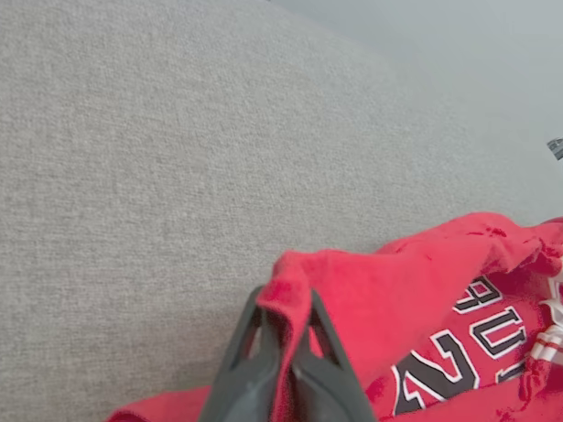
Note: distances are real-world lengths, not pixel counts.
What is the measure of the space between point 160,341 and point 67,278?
4.2 centimetres

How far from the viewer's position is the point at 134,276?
180 mm

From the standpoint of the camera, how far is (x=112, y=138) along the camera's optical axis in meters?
0.211

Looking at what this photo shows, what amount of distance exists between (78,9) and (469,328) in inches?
11.36

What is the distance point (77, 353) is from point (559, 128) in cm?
132.1

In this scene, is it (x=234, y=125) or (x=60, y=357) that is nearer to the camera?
(x=60, y=357)

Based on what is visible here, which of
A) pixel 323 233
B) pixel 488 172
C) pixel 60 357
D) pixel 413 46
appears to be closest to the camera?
pixel 60 357

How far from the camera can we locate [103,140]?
208 mm

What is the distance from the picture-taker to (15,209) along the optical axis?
0.556ft

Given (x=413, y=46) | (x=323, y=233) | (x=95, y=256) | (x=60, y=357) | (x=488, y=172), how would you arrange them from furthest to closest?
(x=413, y=46) > (x=488, y=172) > (x=323, y=233) > (x=95, y=256) > (x=60, y=357)

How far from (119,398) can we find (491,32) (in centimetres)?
93.3

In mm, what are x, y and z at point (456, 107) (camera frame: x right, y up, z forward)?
(192, 112, 501)

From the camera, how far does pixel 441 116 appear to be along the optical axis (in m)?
0.460

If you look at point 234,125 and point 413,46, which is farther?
point 413,46

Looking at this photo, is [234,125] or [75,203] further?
[234,125]

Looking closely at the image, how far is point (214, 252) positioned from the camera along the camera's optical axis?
8.16 inches

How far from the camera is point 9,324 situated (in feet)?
0.484

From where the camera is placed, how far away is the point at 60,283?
0.163 metres

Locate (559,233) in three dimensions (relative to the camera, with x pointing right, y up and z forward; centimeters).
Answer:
(19.3, -1.6, 30.2)

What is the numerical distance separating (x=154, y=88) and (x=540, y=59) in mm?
969

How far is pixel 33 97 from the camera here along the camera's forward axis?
0.662 feet

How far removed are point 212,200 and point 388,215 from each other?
5.19 inches

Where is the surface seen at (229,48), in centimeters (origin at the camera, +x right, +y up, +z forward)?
(-3.4, 10.5, 31.0)
